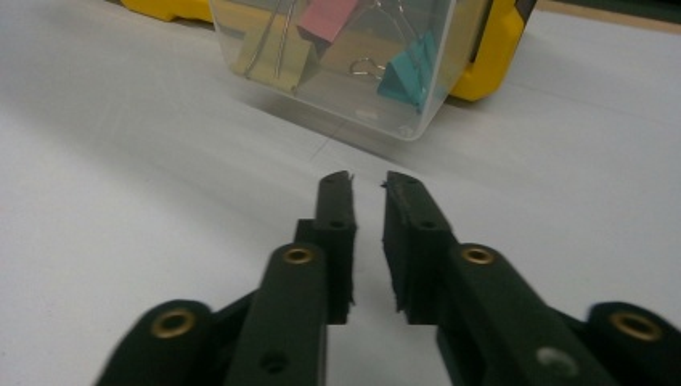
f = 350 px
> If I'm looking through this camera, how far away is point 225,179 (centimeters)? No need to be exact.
~18 centimetres
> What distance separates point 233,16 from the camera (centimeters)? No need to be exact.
~17 centimetres
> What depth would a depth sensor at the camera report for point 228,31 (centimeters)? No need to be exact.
~17 centimetres
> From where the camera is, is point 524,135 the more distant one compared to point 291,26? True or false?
True
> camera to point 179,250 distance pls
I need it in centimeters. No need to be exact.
~15 centimetres
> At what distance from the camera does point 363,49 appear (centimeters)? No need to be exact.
~14 centimetres
